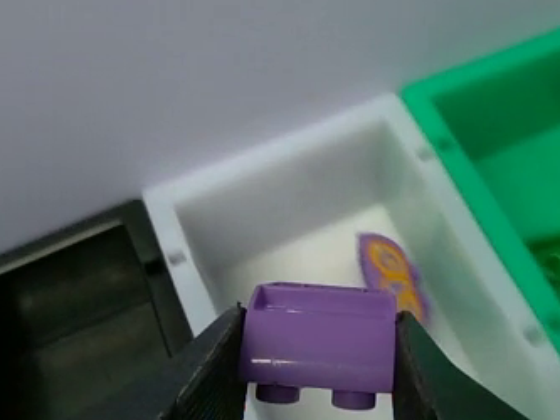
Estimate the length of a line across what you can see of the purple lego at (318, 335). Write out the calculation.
Real size ≈ 2.1 cm
Edge pixels: (315, 386), (322, 286)
Size in pixels = sqrt((322 - 315)^2 + (386 - 286)^2) = 100 px
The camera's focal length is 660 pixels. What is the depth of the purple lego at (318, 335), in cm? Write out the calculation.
Distance = focal length * real size / size in pixels = 660 * 2.1 / 100 = 13.9 cm
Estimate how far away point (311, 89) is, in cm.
27.4
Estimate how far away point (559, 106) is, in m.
0.353
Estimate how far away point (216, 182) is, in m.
0.283
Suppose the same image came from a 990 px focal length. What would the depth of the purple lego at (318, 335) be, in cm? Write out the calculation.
Distance = focal length * real size / size in pixels = 990 * 2.1 / 100 = 20.8 cm
